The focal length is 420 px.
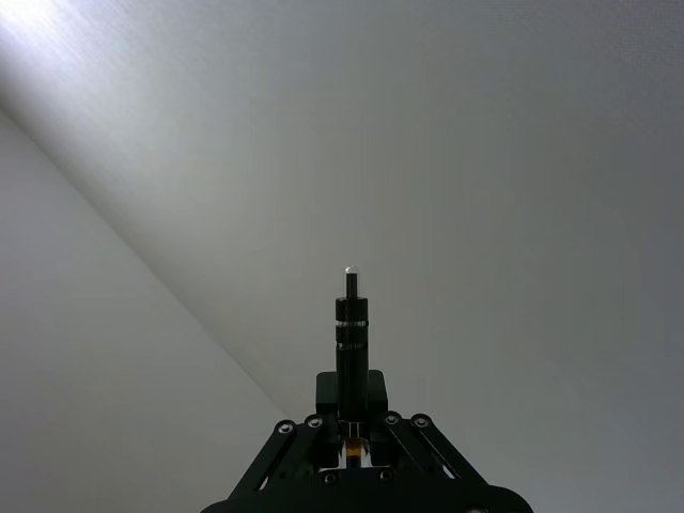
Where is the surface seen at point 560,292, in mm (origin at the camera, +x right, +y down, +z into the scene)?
(154, 25, 293)

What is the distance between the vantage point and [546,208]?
26.5 centimetres

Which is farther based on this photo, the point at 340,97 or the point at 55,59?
the point at 55,59

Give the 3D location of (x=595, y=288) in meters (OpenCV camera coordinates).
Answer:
(0.167, 0.020, 0.273)

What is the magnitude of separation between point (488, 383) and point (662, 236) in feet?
0.705

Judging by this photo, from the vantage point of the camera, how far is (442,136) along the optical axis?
0.932ft

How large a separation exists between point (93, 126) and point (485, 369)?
0.668 metres

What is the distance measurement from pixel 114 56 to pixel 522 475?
2.190 feet

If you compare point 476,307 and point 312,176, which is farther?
point 312,176

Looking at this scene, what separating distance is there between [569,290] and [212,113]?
0.373 meters

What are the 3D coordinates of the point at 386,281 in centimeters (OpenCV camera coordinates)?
(4.5, 2.4, 41.0)

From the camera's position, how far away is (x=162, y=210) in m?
0.667

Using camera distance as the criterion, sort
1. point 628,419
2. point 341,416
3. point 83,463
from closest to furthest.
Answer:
point 341,416
point 628,419
point 83,463

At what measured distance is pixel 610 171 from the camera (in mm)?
229

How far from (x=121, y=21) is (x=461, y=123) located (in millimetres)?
405

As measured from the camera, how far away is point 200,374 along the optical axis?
80.6 centimetres

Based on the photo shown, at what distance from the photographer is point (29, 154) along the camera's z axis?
2.950ft

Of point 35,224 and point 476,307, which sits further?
point 35,224

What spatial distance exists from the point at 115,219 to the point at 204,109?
0.510 metres

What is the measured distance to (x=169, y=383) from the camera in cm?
78.0

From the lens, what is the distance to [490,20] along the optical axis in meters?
0.225

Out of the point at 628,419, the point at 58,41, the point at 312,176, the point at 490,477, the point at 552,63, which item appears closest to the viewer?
the point at 552,63

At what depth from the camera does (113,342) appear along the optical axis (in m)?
0.778
